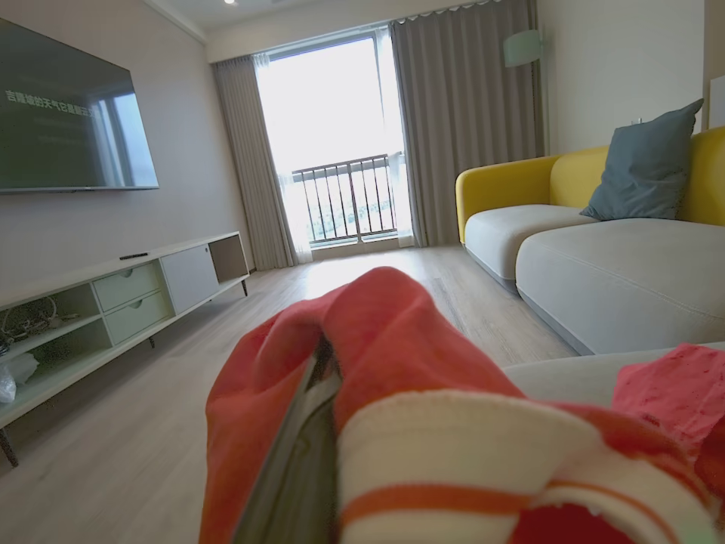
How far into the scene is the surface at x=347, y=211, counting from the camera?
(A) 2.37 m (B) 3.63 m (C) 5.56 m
B

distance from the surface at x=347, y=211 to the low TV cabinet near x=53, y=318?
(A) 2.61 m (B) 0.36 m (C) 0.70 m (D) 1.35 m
A

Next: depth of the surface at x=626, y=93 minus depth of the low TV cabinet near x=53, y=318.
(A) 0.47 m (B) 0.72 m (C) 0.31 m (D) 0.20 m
B

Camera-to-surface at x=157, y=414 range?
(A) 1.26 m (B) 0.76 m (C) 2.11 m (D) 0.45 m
A

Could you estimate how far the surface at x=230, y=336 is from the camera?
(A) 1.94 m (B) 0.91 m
A

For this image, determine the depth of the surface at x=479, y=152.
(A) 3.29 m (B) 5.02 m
A

